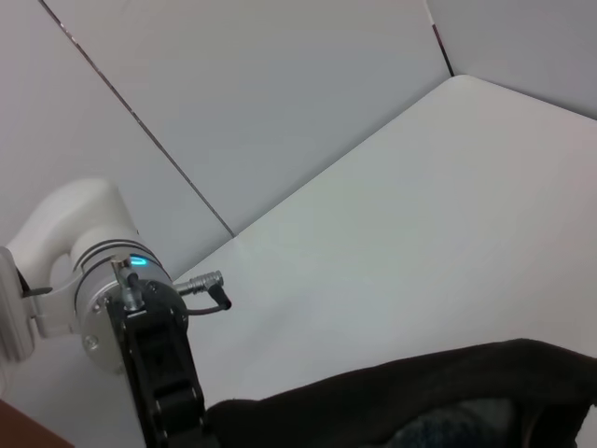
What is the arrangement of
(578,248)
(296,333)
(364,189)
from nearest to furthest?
(578,248) → (296,333) → (364,189)

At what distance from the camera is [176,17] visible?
64.9cm

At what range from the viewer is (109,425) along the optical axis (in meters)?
0.859

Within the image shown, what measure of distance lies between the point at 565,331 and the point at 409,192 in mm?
264

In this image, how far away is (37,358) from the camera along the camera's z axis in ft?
2.499

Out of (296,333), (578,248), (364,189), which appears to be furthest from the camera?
(364,189)

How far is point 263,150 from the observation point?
76.1 centimetres

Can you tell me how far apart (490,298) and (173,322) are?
38.2cm

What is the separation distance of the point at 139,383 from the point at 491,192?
50.2 cm

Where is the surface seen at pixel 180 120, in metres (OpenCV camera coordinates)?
(-0.155, -0.130, 0.704)

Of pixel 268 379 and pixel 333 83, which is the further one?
pixel 333 83

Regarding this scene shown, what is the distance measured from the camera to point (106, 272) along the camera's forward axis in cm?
28.6

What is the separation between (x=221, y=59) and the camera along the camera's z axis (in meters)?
0.687

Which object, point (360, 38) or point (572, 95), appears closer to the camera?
point (572, 95)

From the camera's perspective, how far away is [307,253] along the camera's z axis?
2.248 ft

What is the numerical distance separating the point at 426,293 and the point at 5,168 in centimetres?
49.0

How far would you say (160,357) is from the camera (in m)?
0.186

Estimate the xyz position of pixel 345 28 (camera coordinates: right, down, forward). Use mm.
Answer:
(52, -251, 722)

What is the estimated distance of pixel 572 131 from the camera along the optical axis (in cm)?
61.4

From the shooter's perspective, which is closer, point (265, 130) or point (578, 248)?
point (578, 248)

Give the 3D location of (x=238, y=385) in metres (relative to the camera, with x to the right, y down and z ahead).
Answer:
(-0.069, 0.165, 0.588)

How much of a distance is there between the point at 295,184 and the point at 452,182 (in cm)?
24.0

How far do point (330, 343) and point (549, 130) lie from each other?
1.114ft
